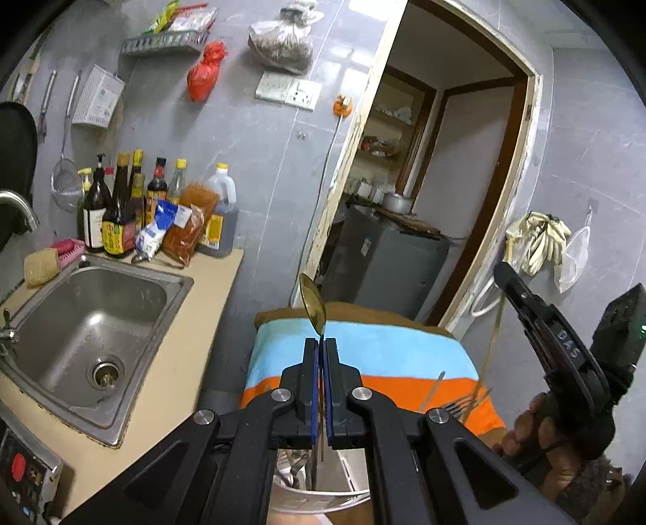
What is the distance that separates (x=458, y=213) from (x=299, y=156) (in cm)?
112.1

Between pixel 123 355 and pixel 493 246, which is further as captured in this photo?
pixel 493 246

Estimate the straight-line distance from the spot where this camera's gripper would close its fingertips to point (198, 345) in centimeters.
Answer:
32.7

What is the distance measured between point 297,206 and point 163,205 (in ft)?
1.301

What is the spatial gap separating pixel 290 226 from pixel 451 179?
50.53 inches

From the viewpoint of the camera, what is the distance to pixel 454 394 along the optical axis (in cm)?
43.4

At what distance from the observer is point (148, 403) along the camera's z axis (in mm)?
245

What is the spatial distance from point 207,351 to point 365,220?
3.850 ft

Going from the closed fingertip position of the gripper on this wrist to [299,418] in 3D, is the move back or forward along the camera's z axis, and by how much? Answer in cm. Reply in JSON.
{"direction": "back", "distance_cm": 6.1}

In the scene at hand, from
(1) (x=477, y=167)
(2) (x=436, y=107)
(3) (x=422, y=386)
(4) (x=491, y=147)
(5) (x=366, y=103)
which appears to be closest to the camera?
(3) (x=422, y=386)

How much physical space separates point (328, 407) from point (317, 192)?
0.697 m

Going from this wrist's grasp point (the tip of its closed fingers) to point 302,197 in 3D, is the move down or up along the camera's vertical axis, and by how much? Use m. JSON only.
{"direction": "up", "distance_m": 0.280}

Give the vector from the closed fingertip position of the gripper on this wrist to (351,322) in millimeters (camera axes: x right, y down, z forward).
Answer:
(72, 59, 423)

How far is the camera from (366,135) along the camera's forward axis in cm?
181.6

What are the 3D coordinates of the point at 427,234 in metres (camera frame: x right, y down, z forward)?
(0.609, -0.264, 1.294)

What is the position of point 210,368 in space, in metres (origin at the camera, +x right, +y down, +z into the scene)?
(-0.472, 0.381, 0.964)

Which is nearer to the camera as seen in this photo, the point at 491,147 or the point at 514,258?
the point at 514,258

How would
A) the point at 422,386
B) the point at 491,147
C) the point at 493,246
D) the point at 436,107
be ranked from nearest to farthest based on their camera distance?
the point at 422,386
the point at 493,246
the point at 491,147
the point at 436,107

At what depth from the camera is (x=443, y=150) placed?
1.498 metres

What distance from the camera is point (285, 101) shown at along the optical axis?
1.802 feet

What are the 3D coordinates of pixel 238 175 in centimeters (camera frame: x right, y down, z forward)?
(-23.2, -30.4, 64.0)

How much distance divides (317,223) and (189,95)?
0.549 m

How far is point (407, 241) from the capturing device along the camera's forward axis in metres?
1.222

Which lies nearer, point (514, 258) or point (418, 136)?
point (514, 258)

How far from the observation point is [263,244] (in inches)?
29.68

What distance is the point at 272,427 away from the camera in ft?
0.212

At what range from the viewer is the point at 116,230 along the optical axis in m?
0.441
